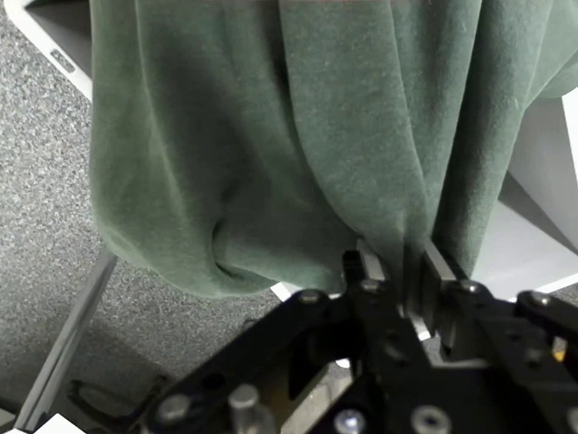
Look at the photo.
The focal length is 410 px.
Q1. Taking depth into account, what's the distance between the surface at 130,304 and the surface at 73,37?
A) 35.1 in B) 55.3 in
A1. B)

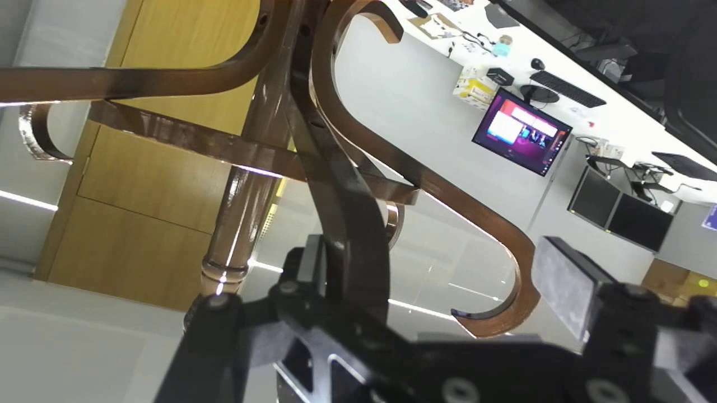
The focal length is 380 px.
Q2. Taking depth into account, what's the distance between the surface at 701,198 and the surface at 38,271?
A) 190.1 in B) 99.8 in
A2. A)

